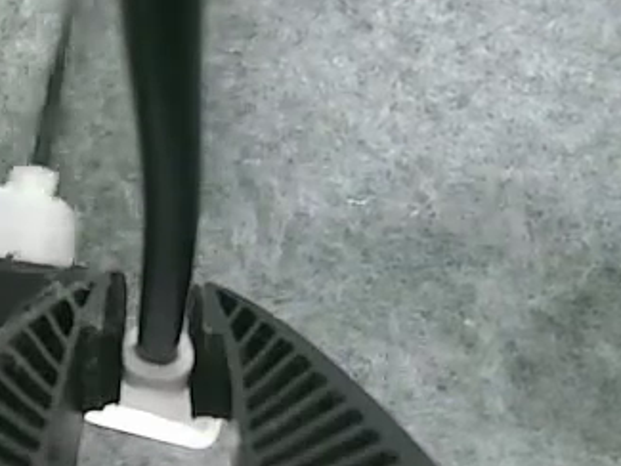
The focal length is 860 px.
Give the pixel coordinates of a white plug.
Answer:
(151, 426)

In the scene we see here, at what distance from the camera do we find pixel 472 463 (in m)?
0.210

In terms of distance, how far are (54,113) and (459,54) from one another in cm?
11.0

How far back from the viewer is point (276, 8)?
0.768 ft

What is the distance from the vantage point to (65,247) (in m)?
0.215

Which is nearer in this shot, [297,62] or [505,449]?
[505,449]

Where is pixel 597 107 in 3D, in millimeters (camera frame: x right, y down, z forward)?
(72, -32, 225)

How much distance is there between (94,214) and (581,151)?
125mm

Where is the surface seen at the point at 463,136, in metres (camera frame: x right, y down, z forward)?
(0.039, -0.025, 0.225)

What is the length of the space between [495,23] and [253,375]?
5.96 inches

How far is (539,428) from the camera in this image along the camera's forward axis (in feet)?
0.692

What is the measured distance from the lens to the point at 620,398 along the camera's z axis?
8.33 inches

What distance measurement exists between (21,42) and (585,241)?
0.522 feet

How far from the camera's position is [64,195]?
0.743ft

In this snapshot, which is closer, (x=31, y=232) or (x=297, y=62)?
(x=31, y=232)

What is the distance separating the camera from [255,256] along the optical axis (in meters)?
0.221

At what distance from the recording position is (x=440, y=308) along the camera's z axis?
0.217 m
